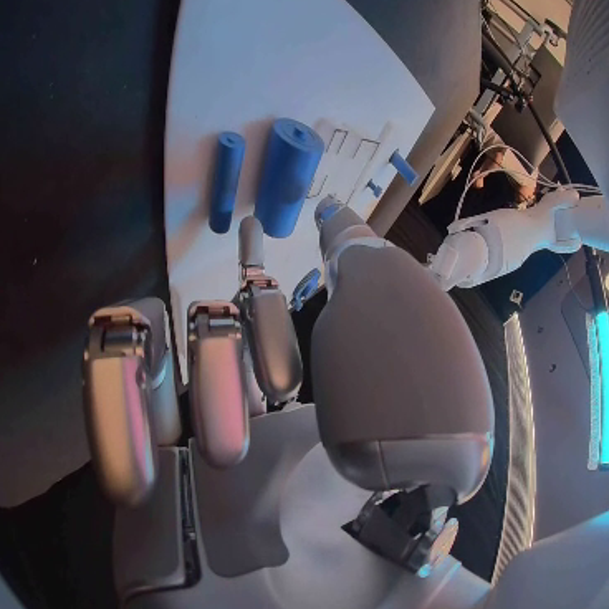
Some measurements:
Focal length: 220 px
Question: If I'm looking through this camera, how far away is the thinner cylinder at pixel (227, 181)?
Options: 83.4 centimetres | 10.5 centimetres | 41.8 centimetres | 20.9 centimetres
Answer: 10.5 centimetres

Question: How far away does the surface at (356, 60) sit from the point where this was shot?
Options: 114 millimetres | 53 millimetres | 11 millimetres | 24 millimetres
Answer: 114 millimetres

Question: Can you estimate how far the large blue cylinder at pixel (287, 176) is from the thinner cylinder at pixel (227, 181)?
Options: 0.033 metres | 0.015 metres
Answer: 0.033 metres

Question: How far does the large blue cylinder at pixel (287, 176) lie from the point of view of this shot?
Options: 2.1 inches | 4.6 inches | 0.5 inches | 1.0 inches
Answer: 4.6 inches

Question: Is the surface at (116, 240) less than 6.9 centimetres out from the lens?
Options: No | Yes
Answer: No

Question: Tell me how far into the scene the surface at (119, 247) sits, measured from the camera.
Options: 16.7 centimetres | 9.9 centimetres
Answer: 9.9 centimetres

